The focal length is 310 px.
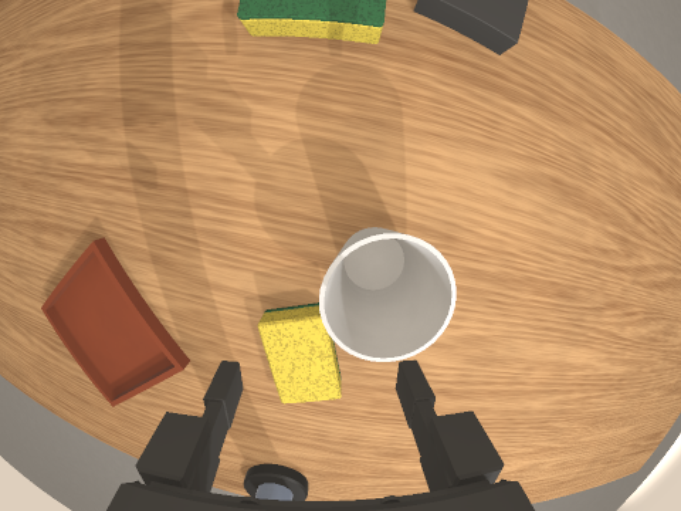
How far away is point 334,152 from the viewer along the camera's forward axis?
25.0cm

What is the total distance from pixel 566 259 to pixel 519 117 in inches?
6.00

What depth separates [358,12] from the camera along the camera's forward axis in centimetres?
18.3

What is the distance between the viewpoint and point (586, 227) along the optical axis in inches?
10.38

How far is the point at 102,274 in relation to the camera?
275 mm

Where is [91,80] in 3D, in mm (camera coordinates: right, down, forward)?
(-263, -190, 223)

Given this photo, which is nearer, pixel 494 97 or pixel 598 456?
pixel 494 97

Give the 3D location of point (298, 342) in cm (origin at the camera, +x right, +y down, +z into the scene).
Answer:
(-3.5, 7.5, 25.9)

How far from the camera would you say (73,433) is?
1.513m

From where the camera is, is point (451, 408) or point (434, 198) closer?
point (434, 198)

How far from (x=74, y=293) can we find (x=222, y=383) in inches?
12.68

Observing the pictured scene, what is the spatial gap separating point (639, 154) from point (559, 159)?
0.472 feet

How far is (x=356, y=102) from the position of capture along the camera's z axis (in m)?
0.239

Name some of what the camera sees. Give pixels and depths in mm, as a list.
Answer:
- sponge (301, 354): 262 mm
- cup (386, 295): 262 mm
- tray (111, 327): 291 mm

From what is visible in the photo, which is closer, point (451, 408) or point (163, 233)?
point (163, 233)

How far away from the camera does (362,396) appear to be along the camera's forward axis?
1.020 ft

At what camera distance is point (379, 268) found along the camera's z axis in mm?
271

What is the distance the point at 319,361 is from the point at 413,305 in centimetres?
9.8
